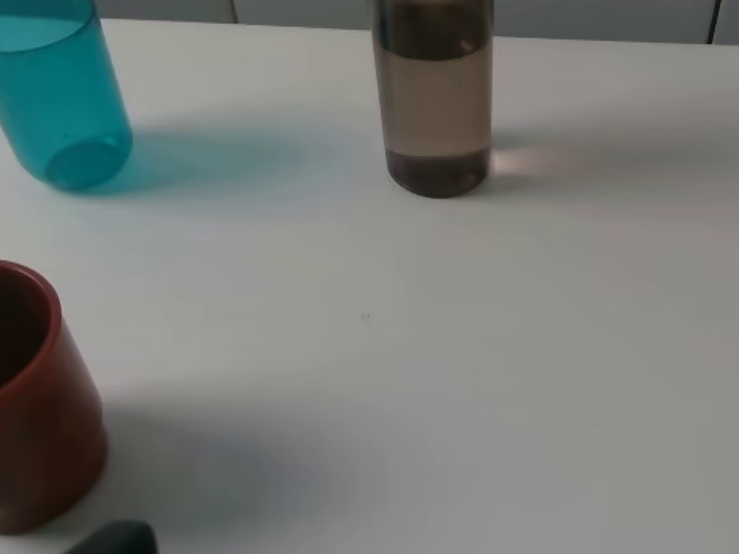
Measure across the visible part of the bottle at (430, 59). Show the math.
Real span ~ 6.0 cm
Edges: (375, 59), (491, 59)
Apparent span = 491 - 375 = 116 px
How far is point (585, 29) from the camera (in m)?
0.781
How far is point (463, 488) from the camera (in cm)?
41.4
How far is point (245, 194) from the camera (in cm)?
54.3
